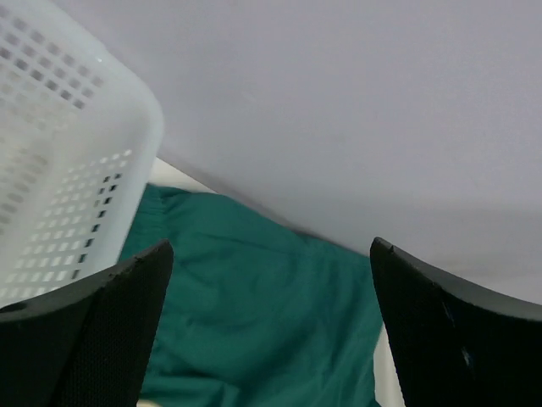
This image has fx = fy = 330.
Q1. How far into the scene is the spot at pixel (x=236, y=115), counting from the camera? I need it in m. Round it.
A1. 0.32

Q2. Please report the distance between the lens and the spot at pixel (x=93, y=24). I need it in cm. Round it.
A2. 25

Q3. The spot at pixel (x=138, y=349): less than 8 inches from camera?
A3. Yes.

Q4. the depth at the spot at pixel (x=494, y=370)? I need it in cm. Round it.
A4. 7

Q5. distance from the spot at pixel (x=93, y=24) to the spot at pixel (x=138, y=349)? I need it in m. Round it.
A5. 0.26

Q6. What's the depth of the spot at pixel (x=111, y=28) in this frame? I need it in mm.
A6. 257

